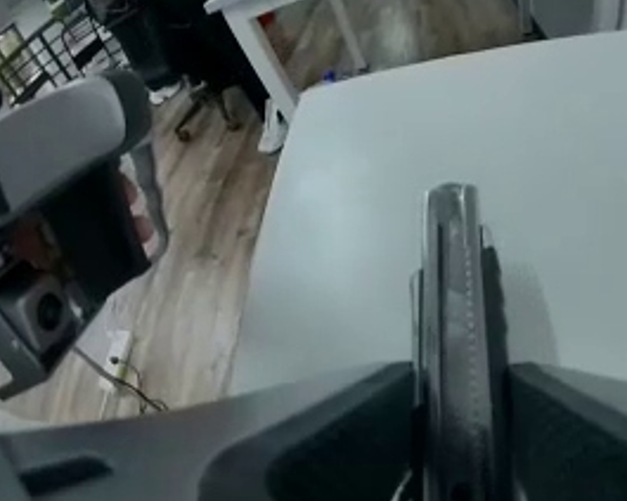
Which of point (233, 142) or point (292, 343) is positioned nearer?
point (292, 343)

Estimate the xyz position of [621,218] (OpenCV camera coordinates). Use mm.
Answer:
(129, -10, 114)

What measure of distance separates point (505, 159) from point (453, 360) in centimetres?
11.0

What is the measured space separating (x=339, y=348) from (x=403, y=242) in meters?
0.055

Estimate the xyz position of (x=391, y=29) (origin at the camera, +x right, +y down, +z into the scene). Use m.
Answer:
(0.401, -1.366, 1.928)

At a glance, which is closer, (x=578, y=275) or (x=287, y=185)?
(x=578, y=275)

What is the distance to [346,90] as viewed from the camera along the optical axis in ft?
0.809

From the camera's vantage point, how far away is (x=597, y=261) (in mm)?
113

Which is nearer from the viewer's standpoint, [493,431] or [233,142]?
[493,431]

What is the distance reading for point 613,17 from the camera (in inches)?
21.49

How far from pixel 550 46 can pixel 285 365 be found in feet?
0.840

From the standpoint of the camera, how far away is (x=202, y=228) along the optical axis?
1.543 meters

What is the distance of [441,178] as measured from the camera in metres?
0.170

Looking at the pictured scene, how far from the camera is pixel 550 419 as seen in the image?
76mm

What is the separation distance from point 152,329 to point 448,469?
142.6 cm

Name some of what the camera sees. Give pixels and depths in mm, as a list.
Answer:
- utility knife (450, 275): 111 mm

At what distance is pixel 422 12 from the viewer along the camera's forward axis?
6.262 feet

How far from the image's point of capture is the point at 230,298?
1.259 m
